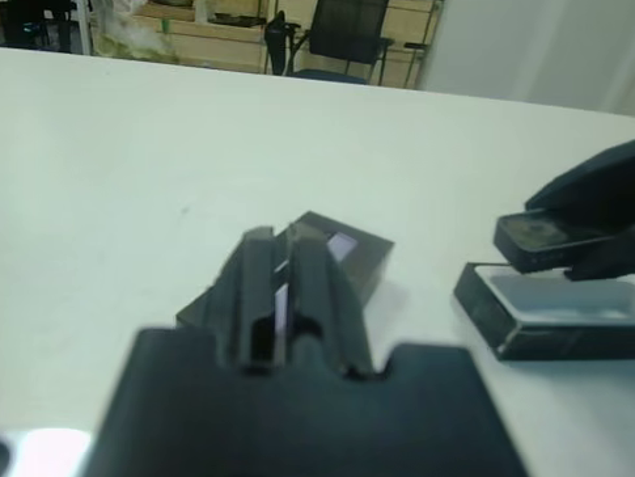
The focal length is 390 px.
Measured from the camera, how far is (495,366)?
17.5cm

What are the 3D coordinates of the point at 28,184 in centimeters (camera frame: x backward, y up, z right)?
(-24.7, 3.8, -19.6)

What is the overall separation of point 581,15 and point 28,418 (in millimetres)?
2778

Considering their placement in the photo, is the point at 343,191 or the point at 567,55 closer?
the point at 343,191

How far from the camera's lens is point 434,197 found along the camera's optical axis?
1.060ft

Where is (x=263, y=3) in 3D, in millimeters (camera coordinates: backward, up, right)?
(-2541, 1491, -346)

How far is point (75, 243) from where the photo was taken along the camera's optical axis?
0.661ft

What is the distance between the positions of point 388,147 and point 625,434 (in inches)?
12.28

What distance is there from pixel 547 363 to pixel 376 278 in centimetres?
8.5

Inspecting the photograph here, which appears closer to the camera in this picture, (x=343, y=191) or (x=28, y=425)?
(x=28, y=425)

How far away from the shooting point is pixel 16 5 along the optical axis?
262.7 cm

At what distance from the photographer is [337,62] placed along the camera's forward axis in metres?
2.56

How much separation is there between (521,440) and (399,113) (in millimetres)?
466

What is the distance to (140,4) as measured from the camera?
2.31m

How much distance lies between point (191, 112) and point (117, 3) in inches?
96.55

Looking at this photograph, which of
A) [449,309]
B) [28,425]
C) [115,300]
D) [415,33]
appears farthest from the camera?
[415,33]

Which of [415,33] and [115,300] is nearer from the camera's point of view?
[115,300]

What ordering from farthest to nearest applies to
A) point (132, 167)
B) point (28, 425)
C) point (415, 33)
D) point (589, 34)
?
point (415, 33)
point (589, 34)
point (132, 167)
point (28, 425)

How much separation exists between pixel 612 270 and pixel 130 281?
217 millimetres

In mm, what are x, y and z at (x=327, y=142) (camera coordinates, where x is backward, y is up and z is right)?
(-406, 98, 10)

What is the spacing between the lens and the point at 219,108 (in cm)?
45.5

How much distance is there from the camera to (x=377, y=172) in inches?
13.85

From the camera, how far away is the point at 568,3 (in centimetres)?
218.6
